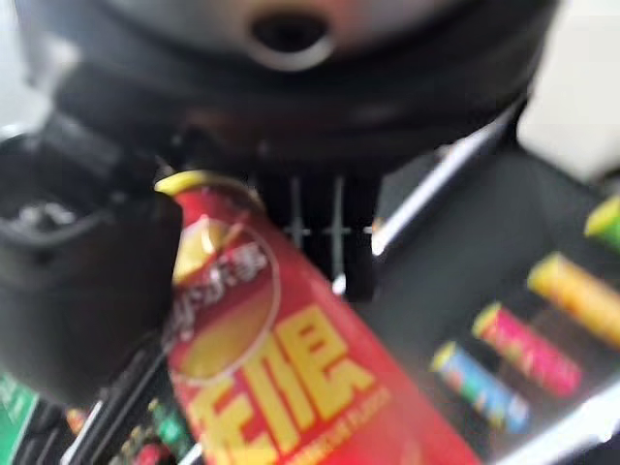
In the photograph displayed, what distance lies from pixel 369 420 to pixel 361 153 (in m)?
0.056

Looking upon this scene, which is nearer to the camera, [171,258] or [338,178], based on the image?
[171,258]

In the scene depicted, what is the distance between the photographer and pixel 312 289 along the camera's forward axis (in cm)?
7.4

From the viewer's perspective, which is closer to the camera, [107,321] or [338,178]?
[107,321]

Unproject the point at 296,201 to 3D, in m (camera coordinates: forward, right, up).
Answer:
(0.104, -0.004, 0.015)

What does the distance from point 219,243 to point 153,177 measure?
0.074ft

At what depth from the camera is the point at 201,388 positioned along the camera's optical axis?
0.066m

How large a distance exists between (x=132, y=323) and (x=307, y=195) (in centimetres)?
6.4

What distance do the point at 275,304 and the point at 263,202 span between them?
4.2cm

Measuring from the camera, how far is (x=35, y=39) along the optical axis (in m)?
0.046

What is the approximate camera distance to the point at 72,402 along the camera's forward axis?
6.7 cm

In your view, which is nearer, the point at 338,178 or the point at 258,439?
the point at 258,439

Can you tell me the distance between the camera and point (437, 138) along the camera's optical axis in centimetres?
6.0

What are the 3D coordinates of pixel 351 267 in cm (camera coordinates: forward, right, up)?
(11.6, 1.7, -1.0)

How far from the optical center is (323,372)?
63mm

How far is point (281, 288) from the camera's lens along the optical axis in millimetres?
71

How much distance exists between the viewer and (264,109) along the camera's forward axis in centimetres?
5.2

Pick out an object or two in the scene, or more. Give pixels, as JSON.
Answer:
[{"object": "can", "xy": [290, 378]}]
